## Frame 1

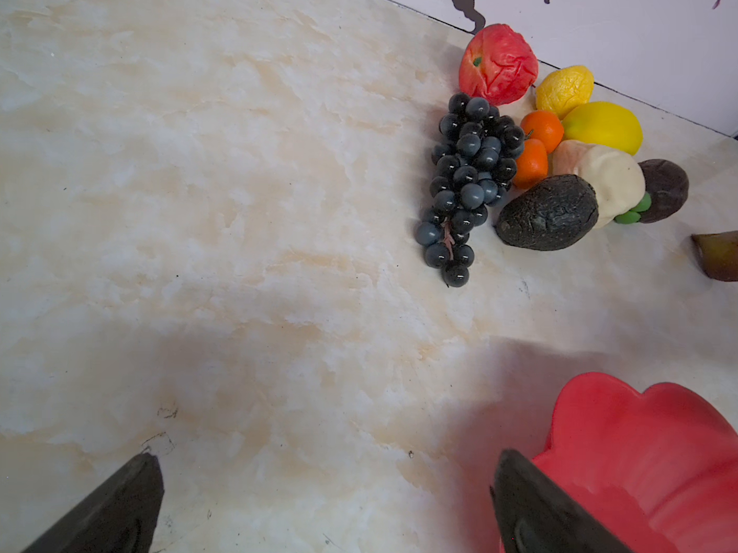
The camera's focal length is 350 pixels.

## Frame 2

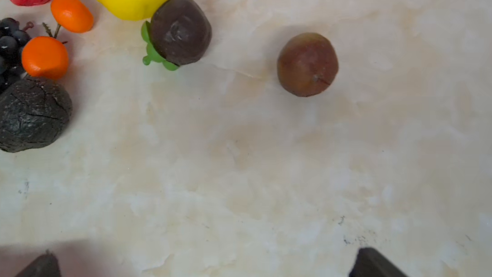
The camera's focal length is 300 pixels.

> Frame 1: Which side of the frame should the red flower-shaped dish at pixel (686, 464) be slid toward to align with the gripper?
left
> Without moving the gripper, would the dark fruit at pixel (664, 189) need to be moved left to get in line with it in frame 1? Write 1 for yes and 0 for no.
1
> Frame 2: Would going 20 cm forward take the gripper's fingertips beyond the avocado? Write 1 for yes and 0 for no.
1
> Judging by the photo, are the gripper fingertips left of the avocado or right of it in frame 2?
right
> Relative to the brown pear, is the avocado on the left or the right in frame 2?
left
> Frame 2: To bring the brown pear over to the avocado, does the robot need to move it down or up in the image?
down
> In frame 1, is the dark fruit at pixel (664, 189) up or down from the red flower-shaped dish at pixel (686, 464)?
up
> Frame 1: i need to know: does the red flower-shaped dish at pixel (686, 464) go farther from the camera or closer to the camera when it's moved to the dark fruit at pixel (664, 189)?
farther
